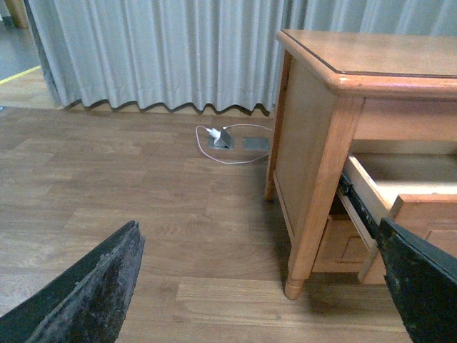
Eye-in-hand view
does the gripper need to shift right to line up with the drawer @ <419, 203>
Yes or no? Yes.
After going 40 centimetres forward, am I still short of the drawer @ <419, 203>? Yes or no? No.
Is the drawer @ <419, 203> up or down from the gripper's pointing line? Down.
